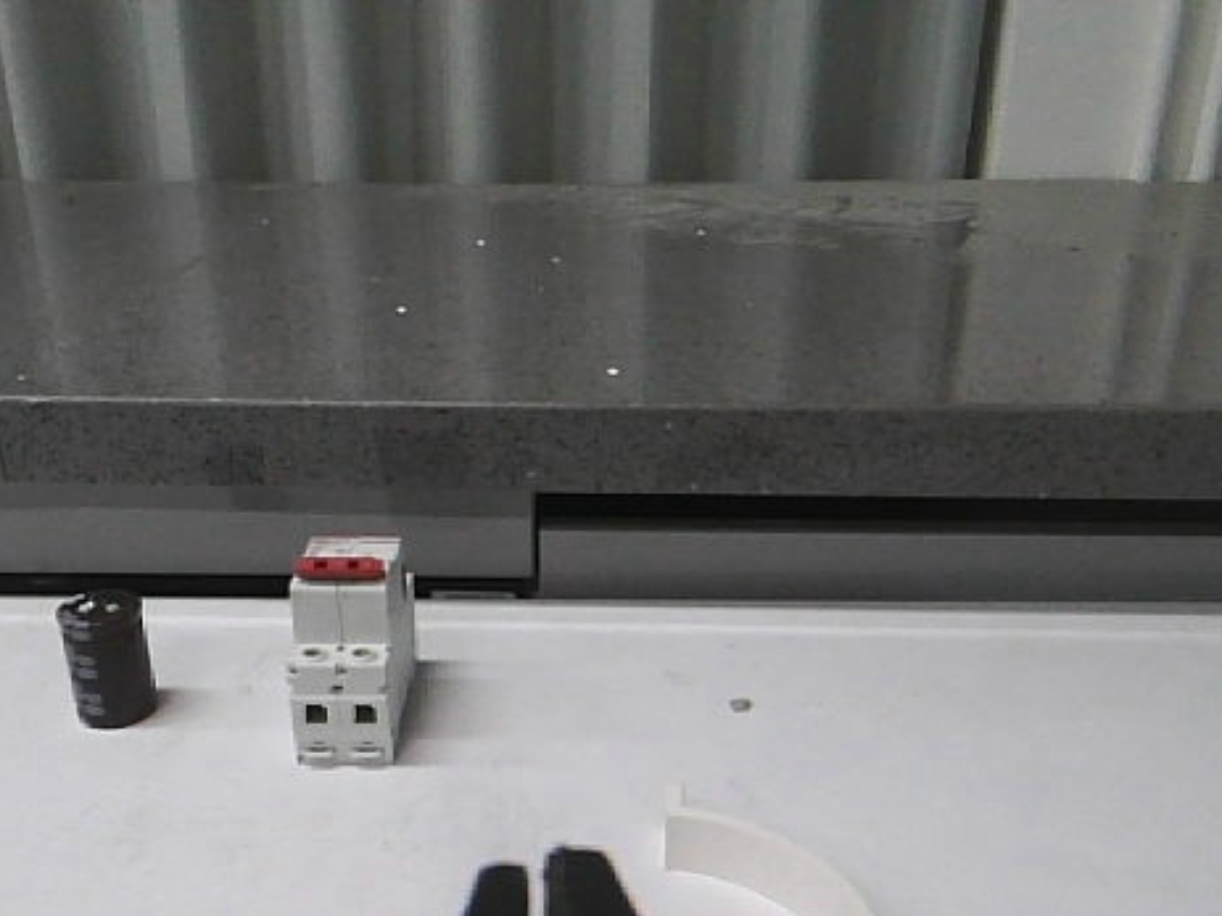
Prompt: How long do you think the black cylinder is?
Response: It comes to about 5.3 cm.

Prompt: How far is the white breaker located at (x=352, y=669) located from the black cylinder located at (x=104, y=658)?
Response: Roughly 9.8 cm in a straight line.

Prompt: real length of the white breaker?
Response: close to 8.4 cm

